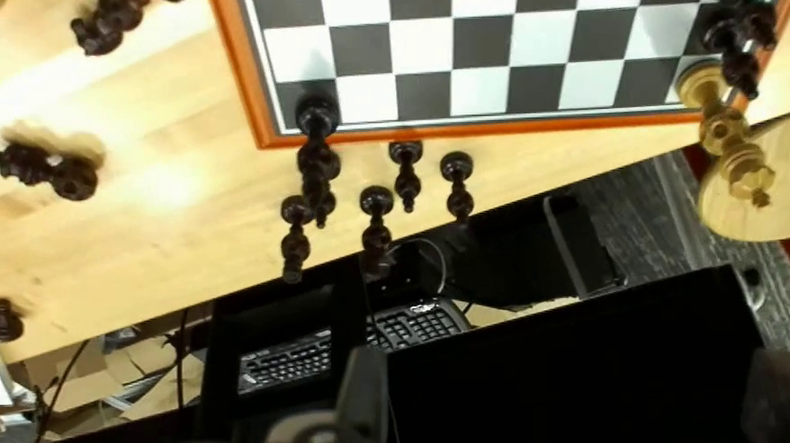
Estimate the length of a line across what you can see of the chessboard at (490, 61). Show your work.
Physical size: about 31.6 cm
Edges: (231, 61), (697, 61)
Apparent size = 697 - 231 = 466 px
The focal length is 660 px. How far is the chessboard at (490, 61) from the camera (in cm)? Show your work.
Depth = focal length * physical size / apparent size = 660 * 31.6 / 466 = 44.8 cm
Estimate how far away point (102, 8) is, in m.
0.390
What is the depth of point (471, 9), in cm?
41.0
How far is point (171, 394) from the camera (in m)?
2.408
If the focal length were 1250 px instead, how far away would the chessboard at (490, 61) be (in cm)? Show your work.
Depth = focal length * physical size / apparent size = 1250 * 31.6 / 466 = 84.8 cm
